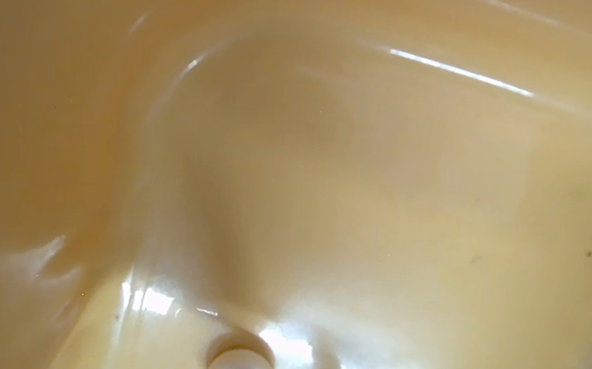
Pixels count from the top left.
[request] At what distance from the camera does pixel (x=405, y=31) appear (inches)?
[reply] Somewhere near 3.9in.
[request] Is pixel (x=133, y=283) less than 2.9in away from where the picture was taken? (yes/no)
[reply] No.
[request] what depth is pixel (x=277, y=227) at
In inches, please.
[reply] Roughly 4.3in from the viewpoint.
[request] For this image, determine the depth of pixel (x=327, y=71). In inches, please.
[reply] Pixel (x=327, y=71) sits about 3.9in away.
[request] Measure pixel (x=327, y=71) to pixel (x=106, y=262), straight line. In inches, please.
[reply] Approximately 2.9in.
